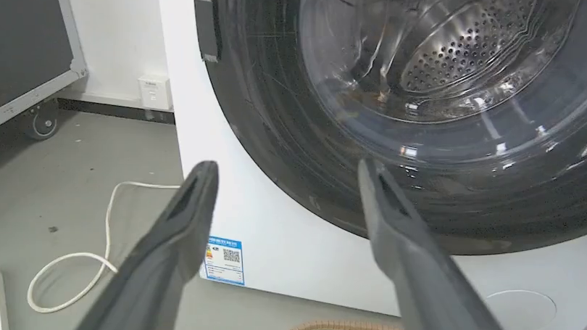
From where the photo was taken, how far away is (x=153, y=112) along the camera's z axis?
44.68 inches

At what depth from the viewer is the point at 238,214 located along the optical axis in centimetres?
51.0

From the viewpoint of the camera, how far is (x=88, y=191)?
860 millimetres

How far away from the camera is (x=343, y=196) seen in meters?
0.410

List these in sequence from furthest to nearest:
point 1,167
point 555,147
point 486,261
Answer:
point 1,167 → point 486,261 → point 555,147

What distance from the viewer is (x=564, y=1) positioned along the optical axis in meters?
0.319

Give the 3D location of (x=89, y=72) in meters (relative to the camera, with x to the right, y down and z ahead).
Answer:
(-0.642, -0.290, 1.099)

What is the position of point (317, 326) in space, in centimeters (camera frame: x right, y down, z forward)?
(2.7, 18.8, 42.1)

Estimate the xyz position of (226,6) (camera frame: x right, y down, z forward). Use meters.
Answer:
(-0.063, -0.147, 0.325)

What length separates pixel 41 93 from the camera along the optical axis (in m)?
0.954

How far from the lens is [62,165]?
0.953 meters

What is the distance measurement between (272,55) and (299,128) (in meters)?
0.083

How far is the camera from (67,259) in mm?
690

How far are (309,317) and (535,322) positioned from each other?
34.1cm

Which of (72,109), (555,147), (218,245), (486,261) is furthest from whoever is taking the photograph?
(72,109)

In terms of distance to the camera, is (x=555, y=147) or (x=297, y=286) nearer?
(x=555, y=147)

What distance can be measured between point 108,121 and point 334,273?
3.140ft

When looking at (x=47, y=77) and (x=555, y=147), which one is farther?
(x=47, y=77)

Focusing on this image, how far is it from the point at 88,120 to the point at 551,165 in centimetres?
125.1

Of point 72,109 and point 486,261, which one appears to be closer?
point 486,261

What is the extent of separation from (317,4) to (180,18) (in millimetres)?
143

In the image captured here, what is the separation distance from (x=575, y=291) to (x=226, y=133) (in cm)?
50.9

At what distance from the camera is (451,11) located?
0.347 metres
